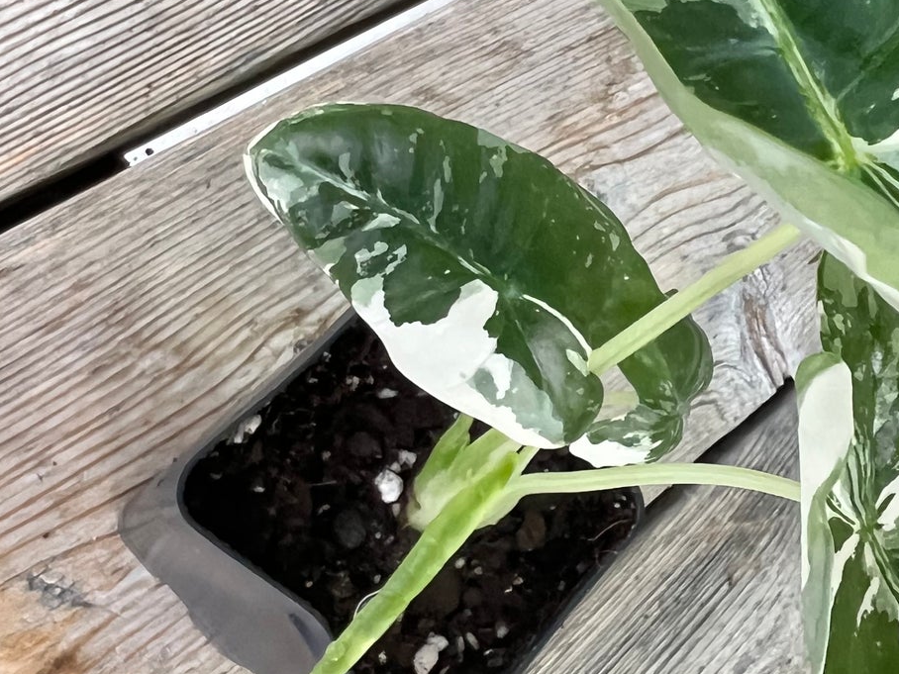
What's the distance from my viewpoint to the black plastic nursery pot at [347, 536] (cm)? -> Around 35.9 centimeters
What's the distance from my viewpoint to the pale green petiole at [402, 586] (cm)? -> Around 28.3 centimeters
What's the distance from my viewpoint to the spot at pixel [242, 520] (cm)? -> Around 35.7 centimeters
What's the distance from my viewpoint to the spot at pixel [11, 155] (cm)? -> Around 40.4 centimeters
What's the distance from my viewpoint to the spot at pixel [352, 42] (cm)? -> Around 45.5 centimeters
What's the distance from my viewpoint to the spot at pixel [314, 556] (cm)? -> Around 35.7 centimeters
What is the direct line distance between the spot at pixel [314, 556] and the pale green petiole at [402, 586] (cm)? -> Around 8.1 centimeters
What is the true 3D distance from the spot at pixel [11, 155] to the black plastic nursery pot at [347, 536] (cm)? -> Around 13.3 centimeters
